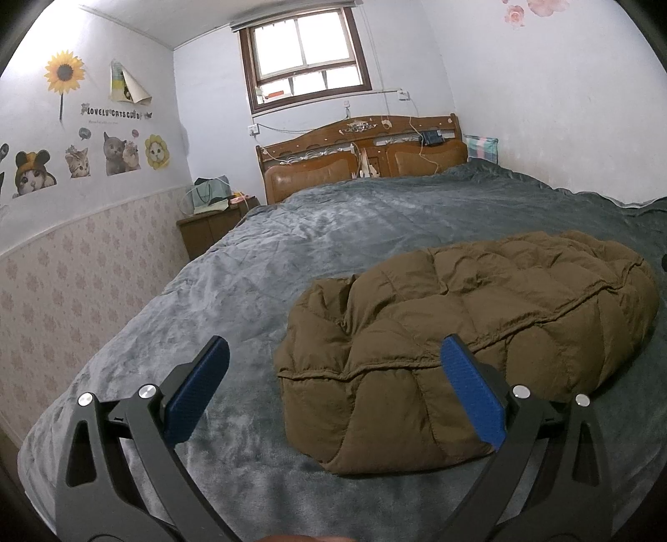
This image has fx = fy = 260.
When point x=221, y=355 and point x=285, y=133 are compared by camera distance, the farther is point x=285, y=133.
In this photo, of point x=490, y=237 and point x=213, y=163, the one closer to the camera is point x=490, y=237.
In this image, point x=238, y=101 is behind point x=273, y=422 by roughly 1.6 m.
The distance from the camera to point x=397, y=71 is 1.7 m.
